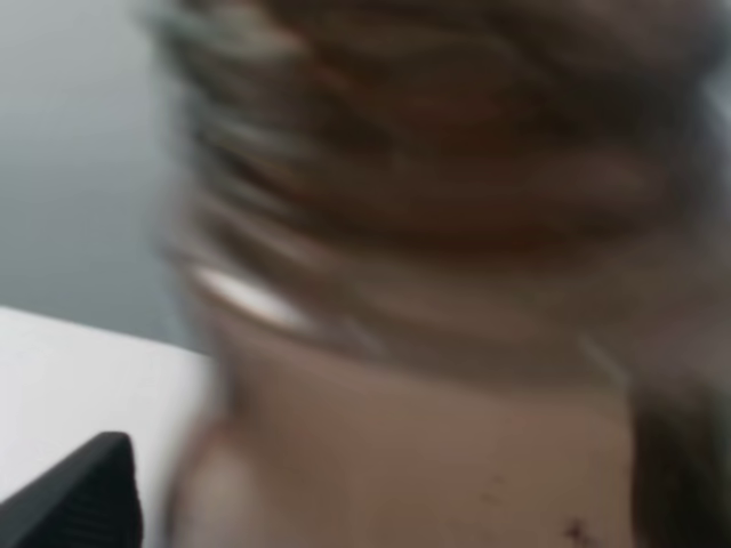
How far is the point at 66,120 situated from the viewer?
0.437m

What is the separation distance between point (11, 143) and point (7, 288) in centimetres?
12.4

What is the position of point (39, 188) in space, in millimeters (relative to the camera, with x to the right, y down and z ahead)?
(-220, -58, 469)

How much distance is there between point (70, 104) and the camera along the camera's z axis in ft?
1.412

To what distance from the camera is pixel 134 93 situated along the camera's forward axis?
16.29 inches

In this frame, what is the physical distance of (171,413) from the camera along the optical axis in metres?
0.312

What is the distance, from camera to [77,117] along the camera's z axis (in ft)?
1.424

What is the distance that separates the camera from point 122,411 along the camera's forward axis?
31.3 cm

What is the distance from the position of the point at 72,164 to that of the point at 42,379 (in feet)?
0.597

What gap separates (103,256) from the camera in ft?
1.595

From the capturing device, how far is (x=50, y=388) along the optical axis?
0.319 meters

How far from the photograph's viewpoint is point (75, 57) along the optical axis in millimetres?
413

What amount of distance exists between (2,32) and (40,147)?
0.072m

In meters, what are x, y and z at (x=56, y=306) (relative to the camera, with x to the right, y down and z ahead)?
(-0.232, 0.023, 0.523)

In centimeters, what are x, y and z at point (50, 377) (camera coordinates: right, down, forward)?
(-14.6, 4.7, 32.4)
